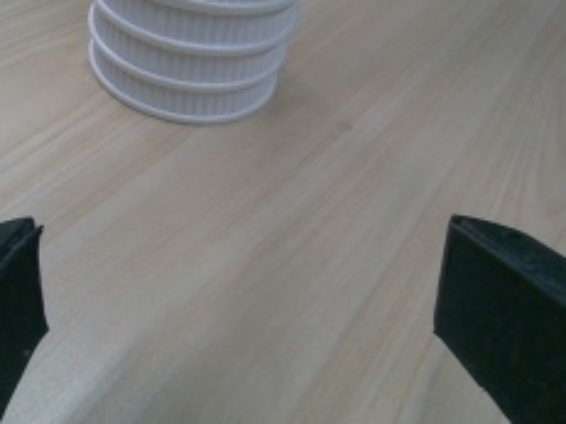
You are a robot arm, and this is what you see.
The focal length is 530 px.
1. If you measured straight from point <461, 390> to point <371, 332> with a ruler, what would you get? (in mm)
28 mm
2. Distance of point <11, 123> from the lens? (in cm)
17.4 cm
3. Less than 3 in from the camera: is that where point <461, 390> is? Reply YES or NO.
NO
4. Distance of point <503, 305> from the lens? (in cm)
8.4 cm
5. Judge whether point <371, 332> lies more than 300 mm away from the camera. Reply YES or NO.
NO
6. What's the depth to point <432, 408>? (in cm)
15.2 cm
